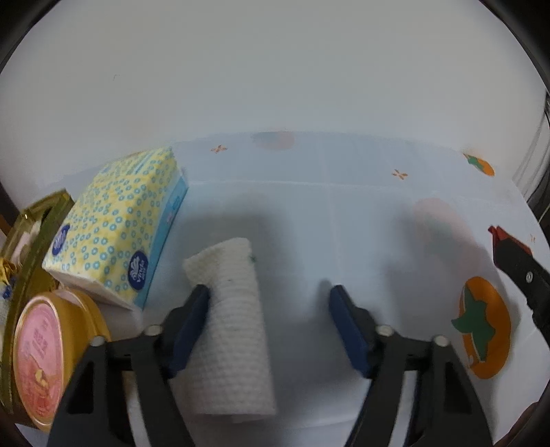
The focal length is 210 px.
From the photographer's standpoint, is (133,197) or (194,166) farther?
(194,166)

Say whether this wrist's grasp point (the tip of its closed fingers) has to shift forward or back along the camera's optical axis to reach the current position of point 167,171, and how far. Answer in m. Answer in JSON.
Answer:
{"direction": "forward", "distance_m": 0.020}

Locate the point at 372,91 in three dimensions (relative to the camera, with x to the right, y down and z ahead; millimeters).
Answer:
(134, -186, 199)

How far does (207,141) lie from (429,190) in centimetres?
28.5

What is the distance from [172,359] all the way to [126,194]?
108 millimetres

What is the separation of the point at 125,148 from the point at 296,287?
0.348m

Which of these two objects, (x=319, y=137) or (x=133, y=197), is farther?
(x=319, y=137)

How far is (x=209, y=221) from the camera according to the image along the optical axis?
16.6 centimetres

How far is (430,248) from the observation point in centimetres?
13.1

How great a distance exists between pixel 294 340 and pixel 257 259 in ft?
0.191

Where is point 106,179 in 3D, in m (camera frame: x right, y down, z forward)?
(-0.134, -0.046, 0.131)

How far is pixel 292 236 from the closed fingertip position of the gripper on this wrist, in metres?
0.043

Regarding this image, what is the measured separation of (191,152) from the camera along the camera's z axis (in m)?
0.248

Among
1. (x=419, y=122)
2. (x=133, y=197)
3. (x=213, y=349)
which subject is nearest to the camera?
(x=213, y=349)

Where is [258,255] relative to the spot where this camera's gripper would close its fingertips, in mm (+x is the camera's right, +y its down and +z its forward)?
(-6, -22, 11)

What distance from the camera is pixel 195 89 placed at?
0.210 metres

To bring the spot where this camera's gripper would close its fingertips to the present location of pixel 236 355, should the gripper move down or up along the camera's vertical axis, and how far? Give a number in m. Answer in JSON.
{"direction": "down", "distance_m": 0.018}

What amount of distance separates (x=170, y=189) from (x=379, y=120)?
27.5cm

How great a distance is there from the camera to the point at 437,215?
5.98 inches

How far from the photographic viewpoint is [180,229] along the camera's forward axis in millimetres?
163

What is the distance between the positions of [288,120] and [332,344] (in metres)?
0.258

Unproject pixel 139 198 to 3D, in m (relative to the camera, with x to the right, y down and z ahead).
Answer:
(-0.085, -0.025, 0.118)

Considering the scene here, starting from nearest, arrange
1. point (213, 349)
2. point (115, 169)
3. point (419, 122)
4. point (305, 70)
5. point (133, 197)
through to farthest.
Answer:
point (213, 349)
point (133, 197)
point (115, 169)
point (305, 70)
point (419, 122)

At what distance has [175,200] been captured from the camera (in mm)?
168

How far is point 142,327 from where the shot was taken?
0.110 m

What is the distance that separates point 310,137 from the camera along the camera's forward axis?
24.8cm

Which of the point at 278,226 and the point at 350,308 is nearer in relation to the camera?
the point at 350,308
